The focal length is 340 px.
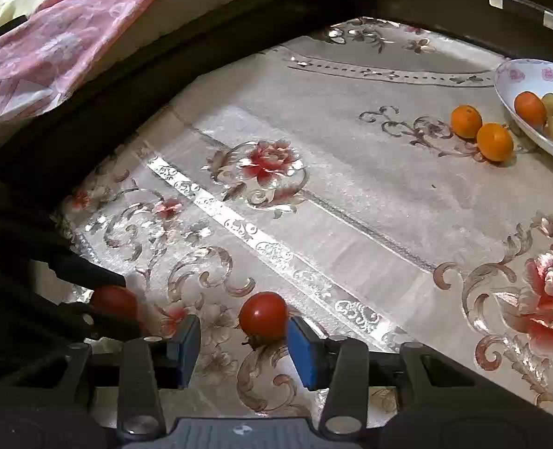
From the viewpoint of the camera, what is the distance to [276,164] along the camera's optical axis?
0.292 m

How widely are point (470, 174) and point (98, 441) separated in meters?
0.289

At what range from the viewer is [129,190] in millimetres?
305

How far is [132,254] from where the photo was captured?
0.259 meters

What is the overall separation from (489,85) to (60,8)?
0.473m

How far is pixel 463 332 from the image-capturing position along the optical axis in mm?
177

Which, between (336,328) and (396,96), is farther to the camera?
(396,96)

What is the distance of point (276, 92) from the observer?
0.359 m

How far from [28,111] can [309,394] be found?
1.050ft

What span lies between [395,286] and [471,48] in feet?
1.179

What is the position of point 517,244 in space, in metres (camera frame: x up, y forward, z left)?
(-0.012, 0.201, -0.173)

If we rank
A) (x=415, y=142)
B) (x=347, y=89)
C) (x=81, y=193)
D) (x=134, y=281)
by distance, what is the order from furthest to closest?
(x=347, y=89)
(x=81, y=193)
(x=415, y=142)
(x=134, y=281)

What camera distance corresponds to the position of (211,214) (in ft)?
0.888

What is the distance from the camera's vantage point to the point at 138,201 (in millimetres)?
294

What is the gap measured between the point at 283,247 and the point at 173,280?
0.083 m

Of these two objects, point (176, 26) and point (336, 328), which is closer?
point (336, 328)

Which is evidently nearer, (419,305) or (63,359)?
(63,359)

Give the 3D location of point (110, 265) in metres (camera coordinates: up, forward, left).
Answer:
(-0.033, 0.255, 0.135)

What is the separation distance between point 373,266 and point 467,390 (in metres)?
0.159

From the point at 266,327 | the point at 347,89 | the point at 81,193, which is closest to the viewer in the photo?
the point at 266,327

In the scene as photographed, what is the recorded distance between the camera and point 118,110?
1.071 ft

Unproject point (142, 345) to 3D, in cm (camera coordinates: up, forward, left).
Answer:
(-3.3, 8.4, 3.6)

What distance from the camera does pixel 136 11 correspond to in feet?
0.873
